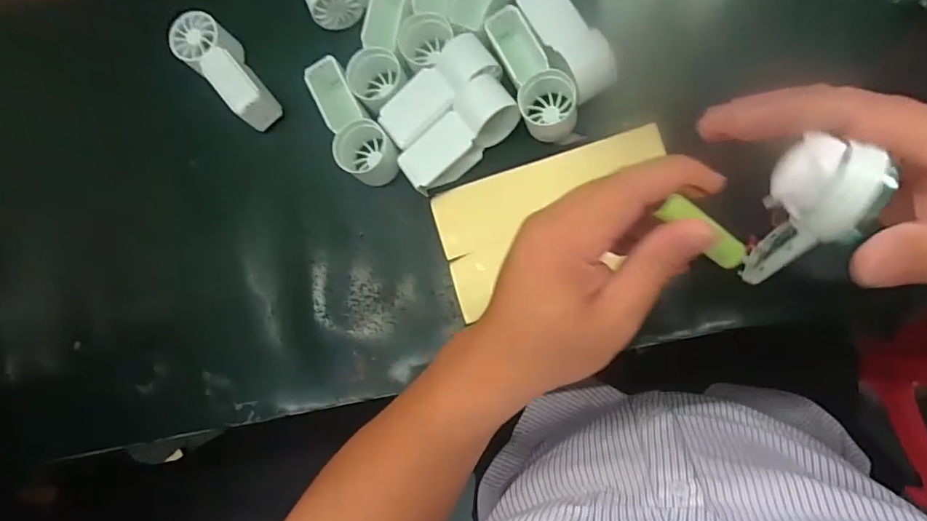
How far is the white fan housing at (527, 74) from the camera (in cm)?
36.4
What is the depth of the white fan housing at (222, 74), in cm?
38.8
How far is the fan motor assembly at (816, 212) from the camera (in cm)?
23.3
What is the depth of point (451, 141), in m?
0.34
